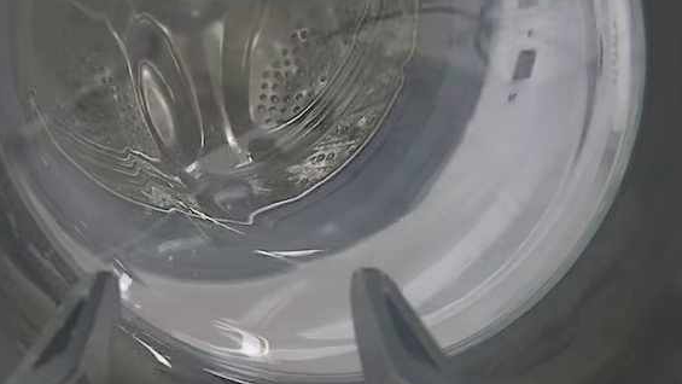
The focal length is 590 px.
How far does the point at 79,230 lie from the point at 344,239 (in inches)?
7.75

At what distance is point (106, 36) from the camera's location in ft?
1.211

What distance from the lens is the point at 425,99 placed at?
1.480ft

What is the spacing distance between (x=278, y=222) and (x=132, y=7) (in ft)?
0.609

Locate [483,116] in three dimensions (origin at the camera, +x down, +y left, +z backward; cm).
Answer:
(-5.3, -9.9, -45.1)

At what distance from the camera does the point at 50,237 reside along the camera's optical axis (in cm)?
37.1

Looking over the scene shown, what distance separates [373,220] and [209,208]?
4.95 inches

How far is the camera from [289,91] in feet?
1.420

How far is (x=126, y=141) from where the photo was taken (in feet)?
1.321

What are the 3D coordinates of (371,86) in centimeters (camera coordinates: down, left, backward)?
(-7.5, -2.0, -44.6)

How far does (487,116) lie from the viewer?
45.1 centimetres

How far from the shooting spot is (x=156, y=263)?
42.2 centimetres

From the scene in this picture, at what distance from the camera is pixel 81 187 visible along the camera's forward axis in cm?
39.0

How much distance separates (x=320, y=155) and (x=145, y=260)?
0.154 meters

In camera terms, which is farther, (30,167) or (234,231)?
(234,231)

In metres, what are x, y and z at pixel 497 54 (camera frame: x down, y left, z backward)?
(-0.092, -0.104, -0.436)

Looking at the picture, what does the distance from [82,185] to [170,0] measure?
13.6cm

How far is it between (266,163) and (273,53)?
3.20 inches

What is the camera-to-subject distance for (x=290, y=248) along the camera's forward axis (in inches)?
17.88
